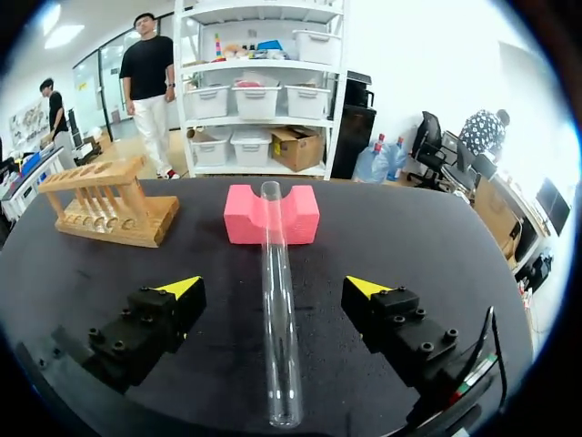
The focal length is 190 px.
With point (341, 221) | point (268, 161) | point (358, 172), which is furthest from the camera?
point (268, 161)

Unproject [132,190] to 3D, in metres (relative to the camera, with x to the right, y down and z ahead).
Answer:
(-0.126, -0.018, 0.128)

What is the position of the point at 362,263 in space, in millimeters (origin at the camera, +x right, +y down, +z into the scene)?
(78, 48, 166)

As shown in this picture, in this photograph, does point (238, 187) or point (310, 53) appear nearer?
point (238, 187)

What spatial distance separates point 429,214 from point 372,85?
1.798 m

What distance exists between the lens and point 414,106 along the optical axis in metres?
1.420

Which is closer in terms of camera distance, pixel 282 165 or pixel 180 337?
pixel 180 337

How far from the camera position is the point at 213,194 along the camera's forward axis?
233 mm

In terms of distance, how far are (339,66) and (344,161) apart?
85.1cm

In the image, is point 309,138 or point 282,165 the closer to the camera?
point 309,138

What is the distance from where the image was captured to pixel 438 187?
62.83 inches

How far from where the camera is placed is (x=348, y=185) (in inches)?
10.51

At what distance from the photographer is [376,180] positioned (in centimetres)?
135.5

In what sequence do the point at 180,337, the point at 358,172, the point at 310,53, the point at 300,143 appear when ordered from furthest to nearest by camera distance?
1. the point at 358,172
2. the point at 300,143
3. the point at 310,53
4. the point at 180,337

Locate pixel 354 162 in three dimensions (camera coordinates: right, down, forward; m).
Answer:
(0.676, -0.451, 1.616)

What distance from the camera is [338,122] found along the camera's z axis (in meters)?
1.231

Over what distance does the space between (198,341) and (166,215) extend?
13.2 centimetres

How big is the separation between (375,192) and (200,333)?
0.273m

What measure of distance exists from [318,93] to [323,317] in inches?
50.83

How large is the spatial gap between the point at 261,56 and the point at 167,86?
82.3 centimetres

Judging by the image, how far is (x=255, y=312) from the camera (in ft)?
0.418

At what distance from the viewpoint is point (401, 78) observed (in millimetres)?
1261

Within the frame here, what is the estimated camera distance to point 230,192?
172mm
